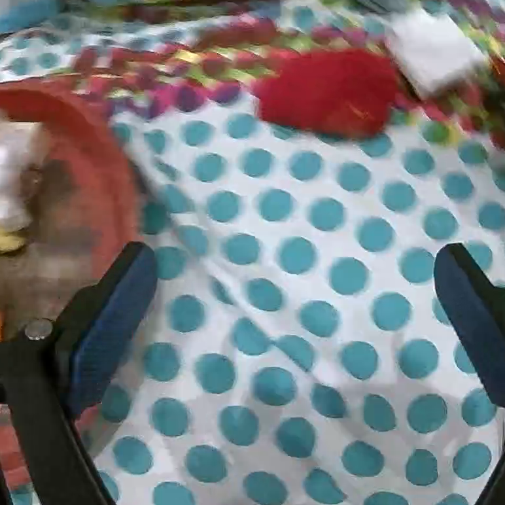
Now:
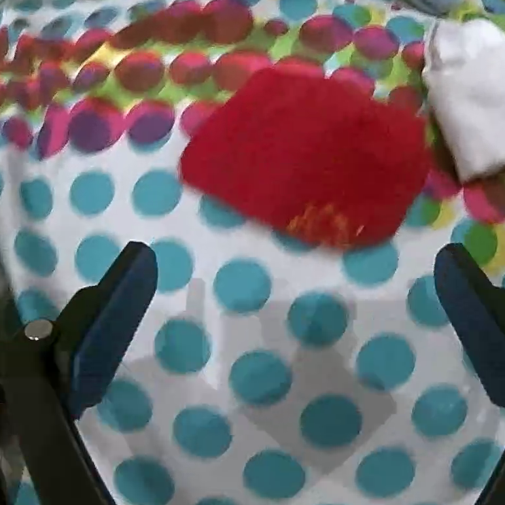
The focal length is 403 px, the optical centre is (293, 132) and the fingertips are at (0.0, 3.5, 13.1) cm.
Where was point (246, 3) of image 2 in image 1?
[270, 20]
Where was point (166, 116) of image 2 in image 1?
[234, 86]
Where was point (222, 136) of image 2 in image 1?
[279, 85]
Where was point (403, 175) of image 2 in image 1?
[385, 98]
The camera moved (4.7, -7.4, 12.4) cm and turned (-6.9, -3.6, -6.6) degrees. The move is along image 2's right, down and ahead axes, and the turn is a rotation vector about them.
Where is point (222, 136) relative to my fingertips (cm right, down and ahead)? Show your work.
Match in image 1: (279, 85)
Lens distortion: small
Corrected for the turn = (279, 85) rotated by (6.9, 3.6, 6.6) degrees = (313, 35)
Disparity in y = 35 - 136 = -101 px
Pixels from centre = 35 - 132 = -97 px
Depth = (focal length * move down - pixels from centre * move ahead) / disparity = (403 * (-7.4) - (-97) * 12.4) / (-101) = (-2982.2 - (-1202.8)) / (-101) = -1779.4 / (-101) = 17.6 cm
Right of the camera = (x - centre x) * depth / focal length = (222 - 293) * 17.6 / 403 = -3.1 cm
Down from the camera = (y - centre y) * depth / focal length = (136 - 132) * 17.6 / 403 = 0.2 cm
From the fingertips = (right, down, depth) - fingertips = (-3.1, 0.2, 17.6) - (0.0, 3.5, 13.1) = (-3.1, -3.3, 4.5) cm
Between the fingers? no
